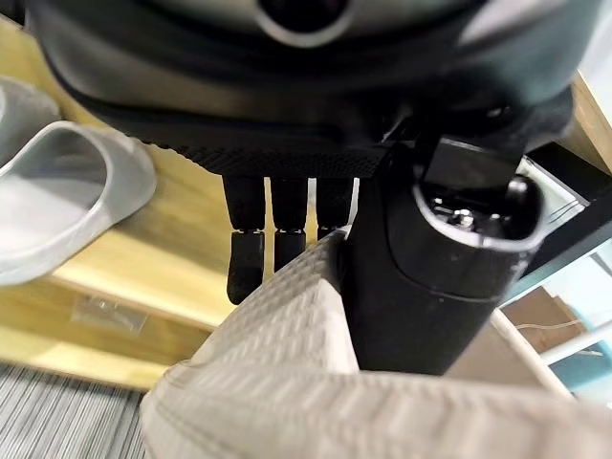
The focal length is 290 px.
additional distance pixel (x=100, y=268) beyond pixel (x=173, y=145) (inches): 8
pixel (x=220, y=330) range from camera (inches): 3
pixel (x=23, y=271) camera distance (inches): 9
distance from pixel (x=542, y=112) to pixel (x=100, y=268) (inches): 12
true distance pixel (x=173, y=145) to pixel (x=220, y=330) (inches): 2
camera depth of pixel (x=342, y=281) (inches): 3
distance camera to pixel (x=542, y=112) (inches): 2
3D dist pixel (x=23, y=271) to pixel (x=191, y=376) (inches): 10
